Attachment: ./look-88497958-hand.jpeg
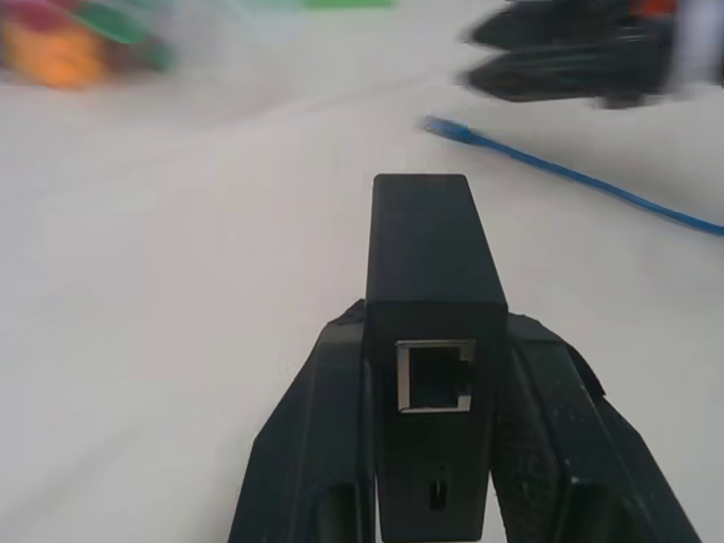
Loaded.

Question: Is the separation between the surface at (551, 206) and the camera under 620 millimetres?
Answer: Yep

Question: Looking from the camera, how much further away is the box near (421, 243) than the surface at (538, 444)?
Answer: About 26 millimetres

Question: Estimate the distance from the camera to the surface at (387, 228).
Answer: About 94 millimetres

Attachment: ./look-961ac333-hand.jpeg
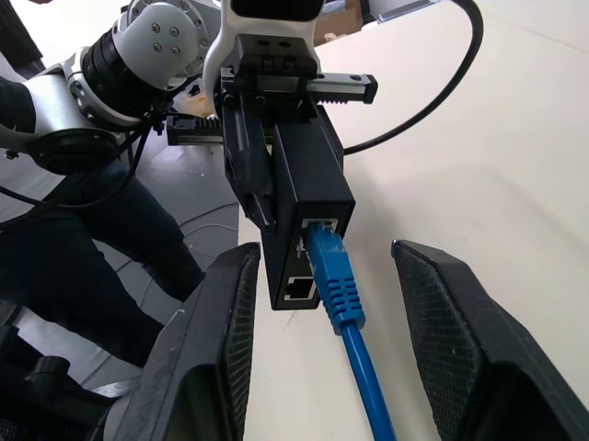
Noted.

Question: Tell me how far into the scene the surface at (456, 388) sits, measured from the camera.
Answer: About 64 millimetres

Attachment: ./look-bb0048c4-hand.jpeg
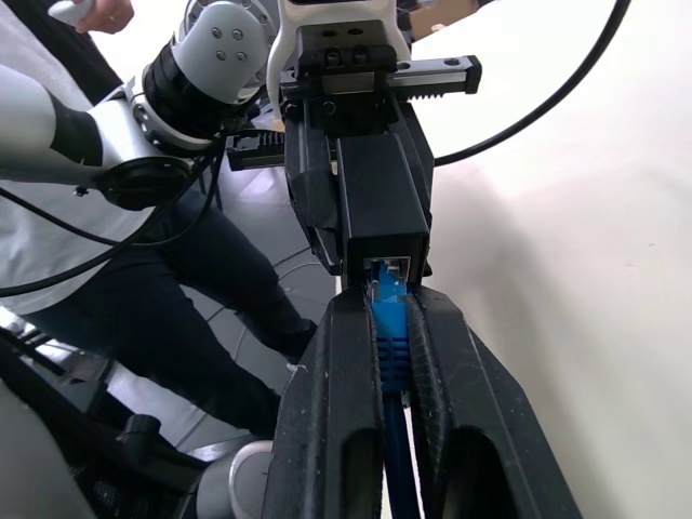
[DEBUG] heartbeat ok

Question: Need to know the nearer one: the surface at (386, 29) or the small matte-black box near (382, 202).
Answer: The small matte-black box near (382, 202)

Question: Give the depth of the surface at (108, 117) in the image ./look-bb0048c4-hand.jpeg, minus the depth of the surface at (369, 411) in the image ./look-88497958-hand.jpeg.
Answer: 205 millimetres

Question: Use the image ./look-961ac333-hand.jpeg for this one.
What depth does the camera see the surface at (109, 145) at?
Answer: About 276 millimetres

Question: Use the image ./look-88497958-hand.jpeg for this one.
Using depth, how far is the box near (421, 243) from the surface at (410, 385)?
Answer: About 25 millimetres

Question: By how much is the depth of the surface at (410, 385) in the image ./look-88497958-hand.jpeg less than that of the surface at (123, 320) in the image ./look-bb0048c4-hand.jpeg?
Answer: 577 millimetres

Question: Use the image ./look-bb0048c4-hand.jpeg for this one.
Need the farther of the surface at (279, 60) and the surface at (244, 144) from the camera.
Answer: The surface at (244, 144)

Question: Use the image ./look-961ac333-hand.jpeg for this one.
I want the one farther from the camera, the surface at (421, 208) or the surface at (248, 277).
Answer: The surface at (421, 208)

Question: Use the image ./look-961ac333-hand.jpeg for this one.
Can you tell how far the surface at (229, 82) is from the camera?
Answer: About 151 millimetres

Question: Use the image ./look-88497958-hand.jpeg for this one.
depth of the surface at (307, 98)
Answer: About 336 millimetres

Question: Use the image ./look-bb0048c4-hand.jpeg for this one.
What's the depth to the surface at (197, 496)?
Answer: About 395 millimetres

